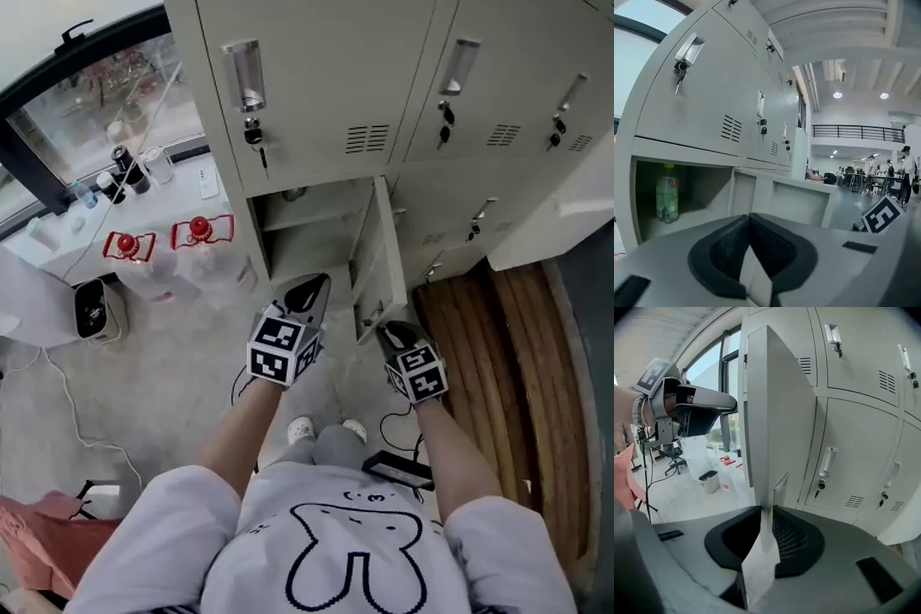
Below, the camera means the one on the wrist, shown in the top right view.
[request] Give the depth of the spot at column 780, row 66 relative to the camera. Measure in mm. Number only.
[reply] 586
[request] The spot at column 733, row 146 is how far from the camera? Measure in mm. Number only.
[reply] 279
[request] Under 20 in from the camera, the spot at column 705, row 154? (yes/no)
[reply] Yes
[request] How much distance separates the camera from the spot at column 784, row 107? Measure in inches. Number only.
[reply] 25.0
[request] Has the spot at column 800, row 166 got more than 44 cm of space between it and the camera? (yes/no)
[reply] Yes
